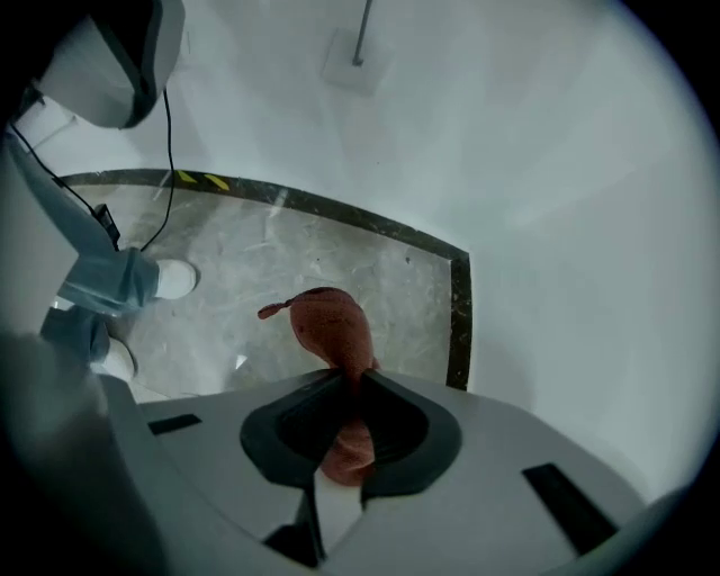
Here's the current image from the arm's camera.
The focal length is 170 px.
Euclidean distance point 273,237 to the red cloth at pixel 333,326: 42.3 centimeters
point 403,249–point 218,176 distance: 60.8 centimeters
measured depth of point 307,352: 41.2 centimeters
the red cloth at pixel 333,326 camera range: 11.1 centimeters
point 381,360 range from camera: 48.2 centimeters
